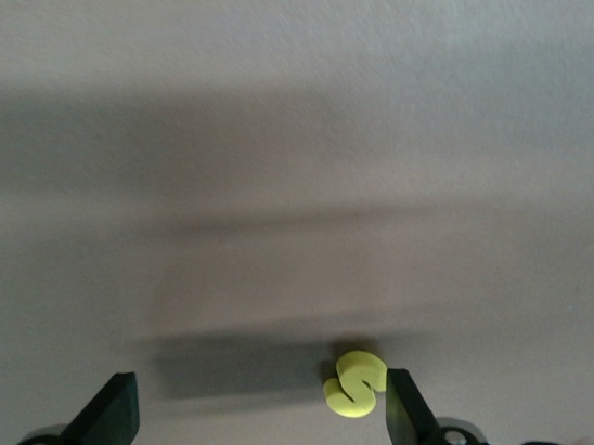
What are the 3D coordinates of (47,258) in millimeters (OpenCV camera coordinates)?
(-82, 12, 136)

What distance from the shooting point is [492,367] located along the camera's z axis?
168mm

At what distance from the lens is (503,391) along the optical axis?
0.172 metres

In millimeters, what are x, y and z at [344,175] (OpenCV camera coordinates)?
(15, -15, 136)

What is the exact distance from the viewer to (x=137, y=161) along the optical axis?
0.128m

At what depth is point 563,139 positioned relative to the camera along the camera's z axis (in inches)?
5.44

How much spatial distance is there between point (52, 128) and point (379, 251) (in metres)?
0.111

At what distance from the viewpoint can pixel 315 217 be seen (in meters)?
0.140

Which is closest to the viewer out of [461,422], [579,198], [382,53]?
[382,53]

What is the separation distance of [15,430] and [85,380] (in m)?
0.036

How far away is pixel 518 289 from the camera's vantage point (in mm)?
156

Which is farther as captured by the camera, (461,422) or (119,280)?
(461,422)

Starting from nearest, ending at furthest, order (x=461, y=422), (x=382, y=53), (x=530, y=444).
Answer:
1. (x=530, y=444)
2. (x=382, y=53)
3. (x=461, y=422)

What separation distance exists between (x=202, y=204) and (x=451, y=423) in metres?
0.137

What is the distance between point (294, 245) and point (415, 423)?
0.064 meters

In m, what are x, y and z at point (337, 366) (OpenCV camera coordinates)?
(0.015, 0.054, 0.159)

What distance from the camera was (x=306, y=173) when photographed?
0.134 m

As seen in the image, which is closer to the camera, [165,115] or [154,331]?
[165,115]

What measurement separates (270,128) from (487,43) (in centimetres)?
7.0

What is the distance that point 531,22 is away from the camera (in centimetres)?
12.5

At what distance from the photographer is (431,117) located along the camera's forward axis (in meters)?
0.132

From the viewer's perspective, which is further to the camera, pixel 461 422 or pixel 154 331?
pixel 461 422

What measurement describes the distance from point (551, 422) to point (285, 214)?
0.149 metres
